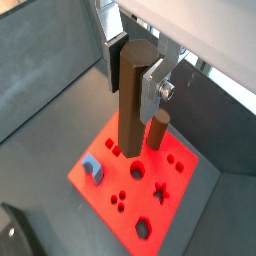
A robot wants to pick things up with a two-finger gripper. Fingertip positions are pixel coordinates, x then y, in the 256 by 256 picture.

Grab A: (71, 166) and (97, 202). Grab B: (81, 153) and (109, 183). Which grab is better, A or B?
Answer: B

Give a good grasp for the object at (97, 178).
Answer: [[87, 178], [100, 161]]

